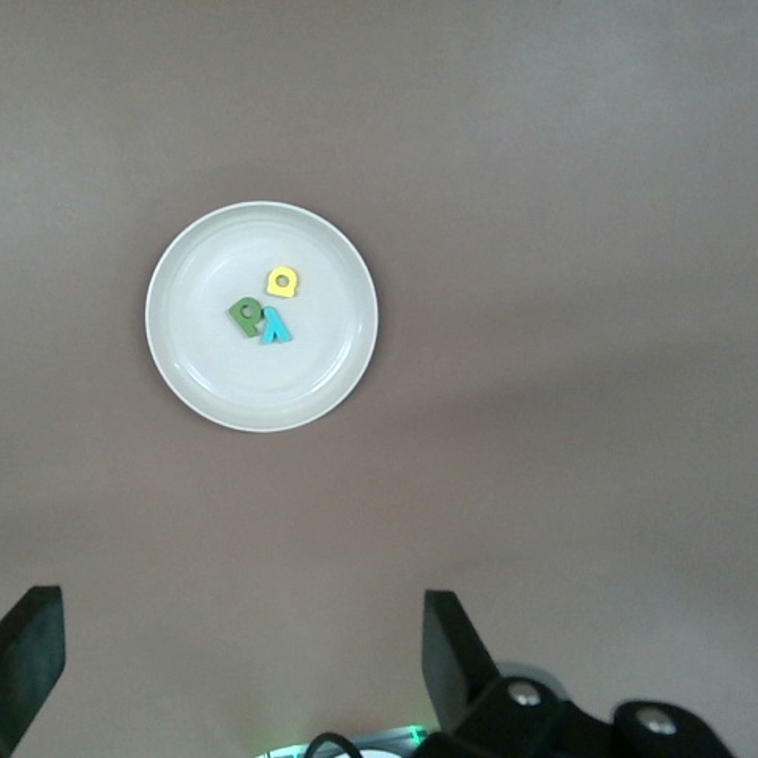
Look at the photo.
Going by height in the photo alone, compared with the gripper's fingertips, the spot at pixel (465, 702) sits lower.
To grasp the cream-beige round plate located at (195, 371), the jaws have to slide left.
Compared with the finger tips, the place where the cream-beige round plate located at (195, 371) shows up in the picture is higher.
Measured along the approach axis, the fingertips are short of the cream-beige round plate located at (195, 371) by 389 millimeters.
